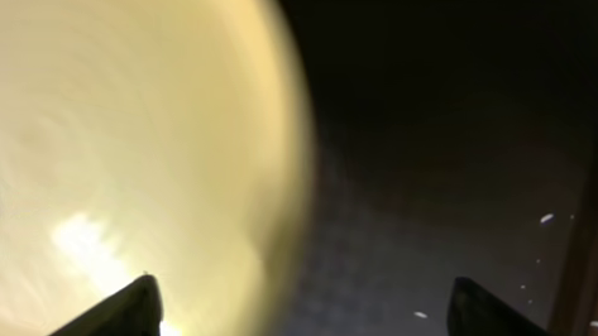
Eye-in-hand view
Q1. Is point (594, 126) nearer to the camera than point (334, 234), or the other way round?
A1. point (594, 126)

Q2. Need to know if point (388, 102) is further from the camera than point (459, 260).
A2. yep

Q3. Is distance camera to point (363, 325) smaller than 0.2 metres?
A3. nope

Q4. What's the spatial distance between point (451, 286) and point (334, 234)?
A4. 0.085 metres

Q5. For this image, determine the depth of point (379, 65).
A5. 0.304 metres

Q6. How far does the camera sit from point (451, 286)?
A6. 0.249 metres

